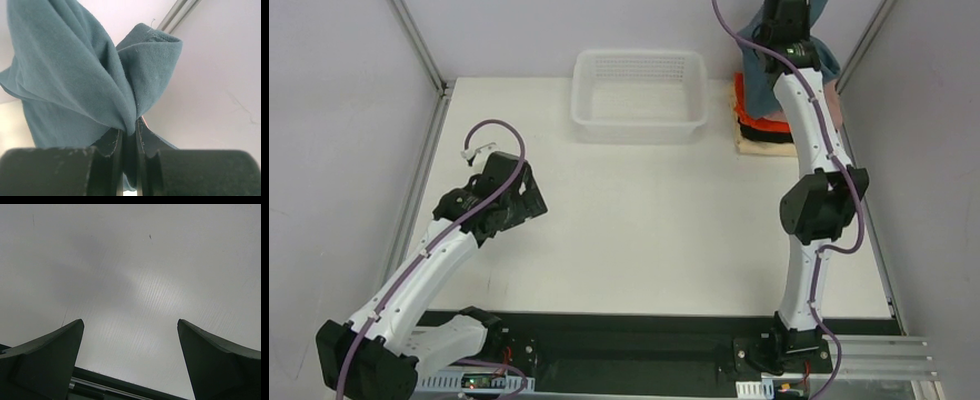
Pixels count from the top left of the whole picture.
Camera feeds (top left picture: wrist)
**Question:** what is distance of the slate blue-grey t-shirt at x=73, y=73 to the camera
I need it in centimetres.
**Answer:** 11.5 cm

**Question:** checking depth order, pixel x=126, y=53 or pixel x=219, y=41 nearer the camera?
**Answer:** pixel x=126, y=53

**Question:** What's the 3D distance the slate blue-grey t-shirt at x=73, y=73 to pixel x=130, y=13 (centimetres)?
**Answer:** 26.6 cm

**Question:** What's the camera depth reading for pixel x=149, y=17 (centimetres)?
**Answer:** 35.8 cm

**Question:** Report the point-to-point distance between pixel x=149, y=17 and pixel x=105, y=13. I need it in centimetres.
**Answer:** 11.0 cm

